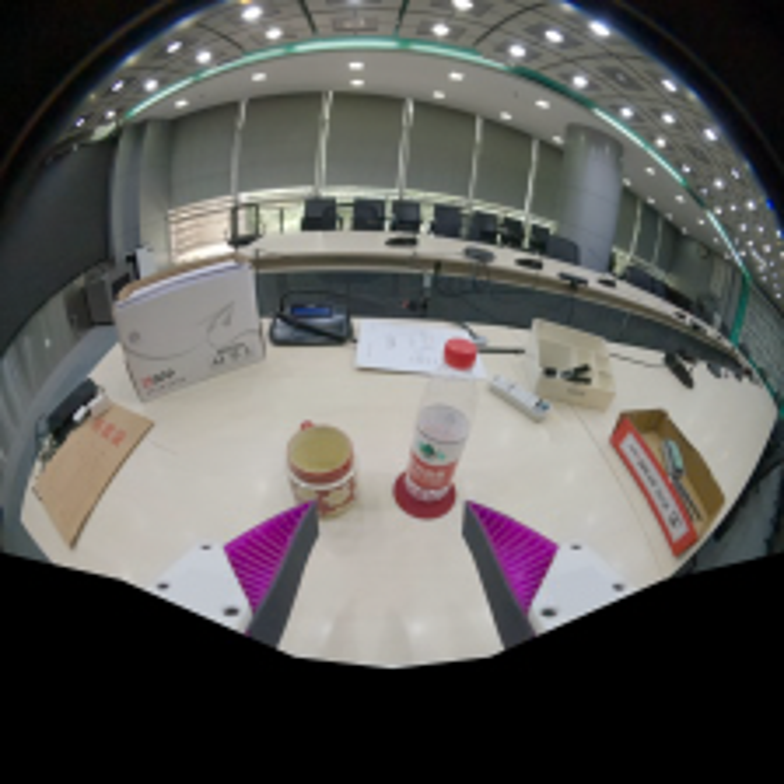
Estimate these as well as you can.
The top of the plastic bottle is 9.0 inches above the table.
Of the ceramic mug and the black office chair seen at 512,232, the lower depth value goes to the ceramic mug.
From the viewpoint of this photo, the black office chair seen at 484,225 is 181.3 inches away.
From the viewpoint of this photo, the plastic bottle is 12.1 inches away.
